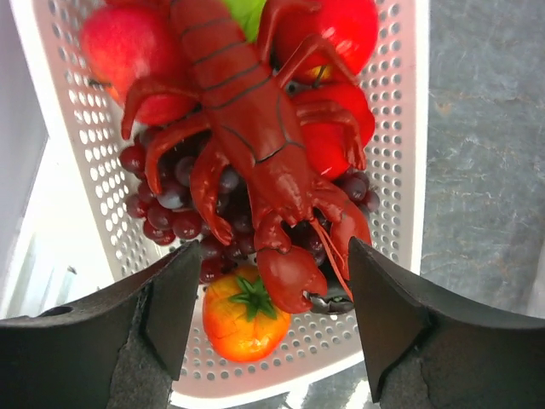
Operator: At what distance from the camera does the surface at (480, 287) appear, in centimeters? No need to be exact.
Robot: Its depth is about 45 cm.
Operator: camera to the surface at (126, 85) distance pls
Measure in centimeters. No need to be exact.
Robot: About 19 cm from the camera.
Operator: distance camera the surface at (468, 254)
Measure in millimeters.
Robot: Roughly 425 mm.
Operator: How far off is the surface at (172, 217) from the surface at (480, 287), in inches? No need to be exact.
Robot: About 17 in.
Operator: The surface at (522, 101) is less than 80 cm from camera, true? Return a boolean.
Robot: true
